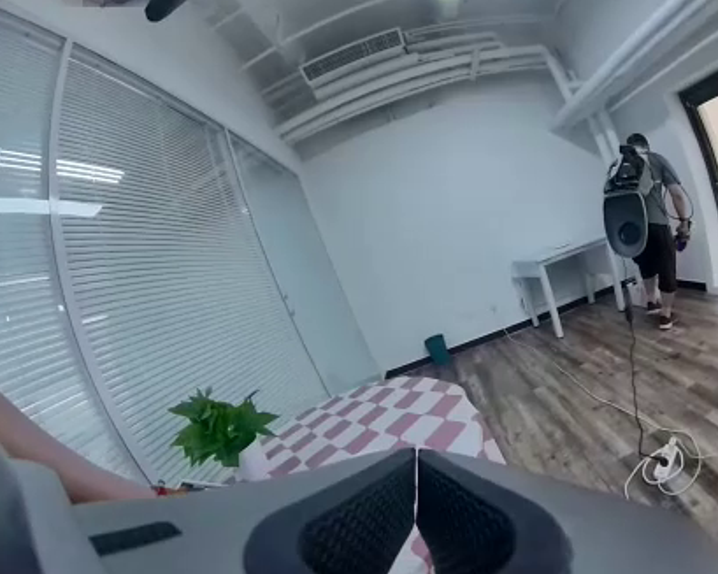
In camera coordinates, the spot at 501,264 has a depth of 97.5 inches.
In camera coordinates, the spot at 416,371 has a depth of 103.7 inches.
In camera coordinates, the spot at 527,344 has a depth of 80.0 inches.
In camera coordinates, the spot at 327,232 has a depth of 111.8 inches.
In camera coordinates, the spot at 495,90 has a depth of 94.2 inches.
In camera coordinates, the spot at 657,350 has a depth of 38.6 inches.
